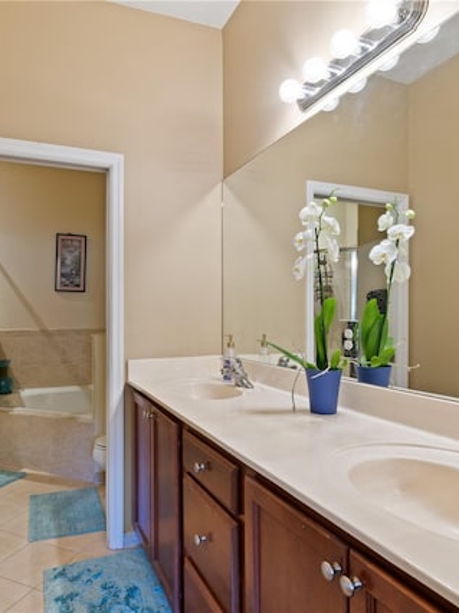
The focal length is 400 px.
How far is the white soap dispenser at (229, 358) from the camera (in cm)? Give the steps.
Opposite edges: (230, 334), (227, 381)
Real size: about 23.7 cm
Size in the image = sqrt((230 - 227)^2 + (381 - 334)^2) = 47 px
Depth = focal length * real size / size in the image = 400 * 23.7 / 47 = 201.7 cm
